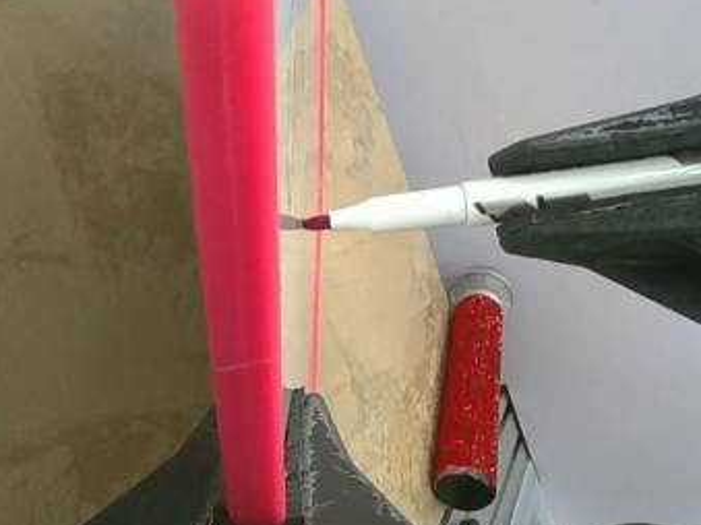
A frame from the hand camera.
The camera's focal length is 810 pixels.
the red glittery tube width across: 38 millimeters
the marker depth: 173 millimeters
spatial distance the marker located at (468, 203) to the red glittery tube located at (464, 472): 360 millimeters
